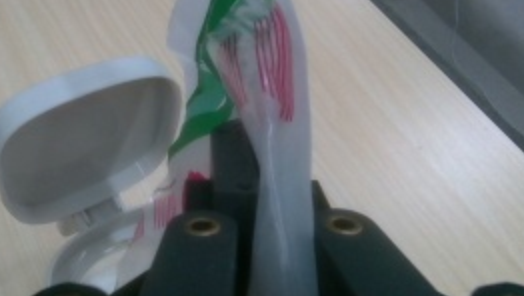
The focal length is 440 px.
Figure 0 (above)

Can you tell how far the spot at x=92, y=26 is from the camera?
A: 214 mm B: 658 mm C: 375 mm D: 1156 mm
C

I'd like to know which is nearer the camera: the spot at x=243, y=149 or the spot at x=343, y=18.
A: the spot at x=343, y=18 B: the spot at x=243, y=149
B

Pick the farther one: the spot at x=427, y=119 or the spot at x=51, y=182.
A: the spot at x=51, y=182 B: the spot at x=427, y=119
B

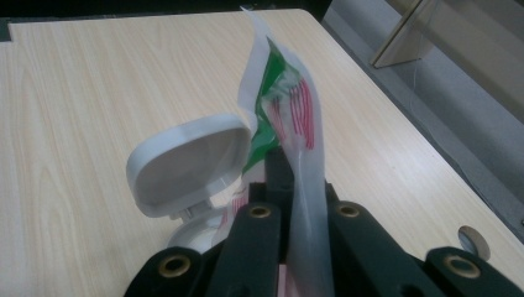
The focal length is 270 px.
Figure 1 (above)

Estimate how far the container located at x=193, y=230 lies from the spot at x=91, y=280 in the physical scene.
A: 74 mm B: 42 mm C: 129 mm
C

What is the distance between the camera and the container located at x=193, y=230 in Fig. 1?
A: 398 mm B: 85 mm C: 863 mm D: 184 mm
D

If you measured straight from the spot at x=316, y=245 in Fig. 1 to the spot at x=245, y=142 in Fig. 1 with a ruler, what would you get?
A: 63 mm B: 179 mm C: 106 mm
C

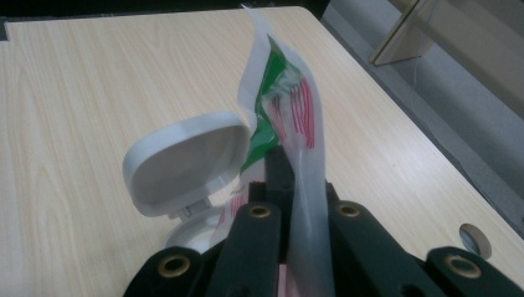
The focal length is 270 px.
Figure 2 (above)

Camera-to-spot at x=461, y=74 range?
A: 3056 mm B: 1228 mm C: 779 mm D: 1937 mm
D

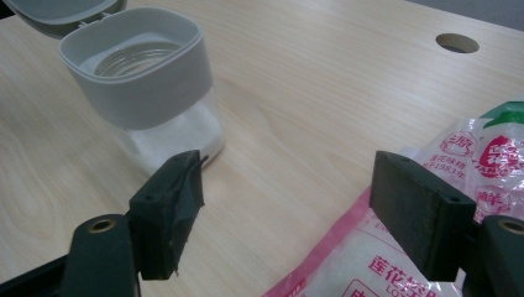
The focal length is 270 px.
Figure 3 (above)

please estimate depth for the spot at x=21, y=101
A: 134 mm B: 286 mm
B

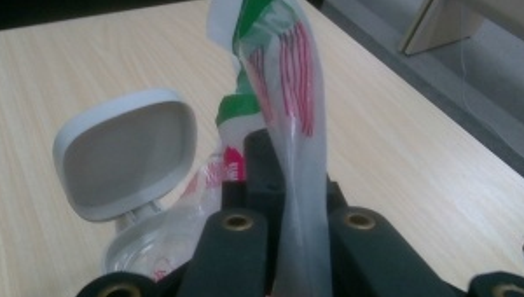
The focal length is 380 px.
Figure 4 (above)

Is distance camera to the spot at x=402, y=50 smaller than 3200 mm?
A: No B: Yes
B

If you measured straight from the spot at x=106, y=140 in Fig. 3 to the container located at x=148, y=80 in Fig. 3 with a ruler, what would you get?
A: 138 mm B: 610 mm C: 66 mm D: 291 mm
A

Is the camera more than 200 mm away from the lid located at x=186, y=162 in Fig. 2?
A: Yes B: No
B

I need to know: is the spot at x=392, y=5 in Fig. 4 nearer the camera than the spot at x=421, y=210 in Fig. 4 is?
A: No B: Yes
A

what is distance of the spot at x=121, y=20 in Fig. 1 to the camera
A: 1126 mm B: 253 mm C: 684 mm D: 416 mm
D

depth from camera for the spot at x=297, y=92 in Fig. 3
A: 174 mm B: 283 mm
B

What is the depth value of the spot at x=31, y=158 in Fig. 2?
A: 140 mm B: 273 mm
B

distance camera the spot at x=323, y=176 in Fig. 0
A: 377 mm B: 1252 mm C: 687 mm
A

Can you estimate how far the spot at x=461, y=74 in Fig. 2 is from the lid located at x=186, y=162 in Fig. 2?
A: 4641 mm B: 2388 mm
B

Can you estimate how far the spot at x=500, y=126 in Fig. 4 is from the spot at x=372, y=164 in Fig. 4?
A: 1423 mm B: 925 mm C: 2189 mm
A

